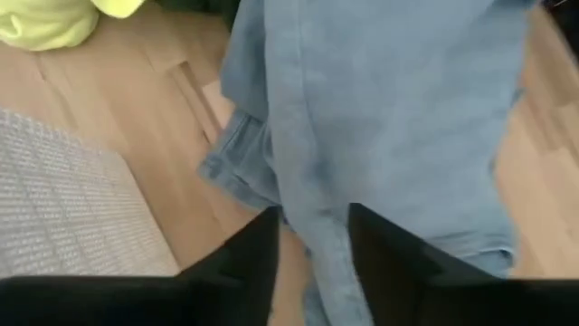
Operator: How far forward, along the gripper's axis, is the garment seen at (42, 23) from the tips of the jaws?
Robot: Around 186 millimetres forward.
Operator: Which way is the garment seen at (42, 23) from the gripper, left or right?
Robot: Should be left.
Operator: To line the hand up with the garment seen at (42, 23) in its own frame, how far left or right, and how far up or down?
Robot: It's 231 millimetres left and 86 millimetres up in the gripper's frame.
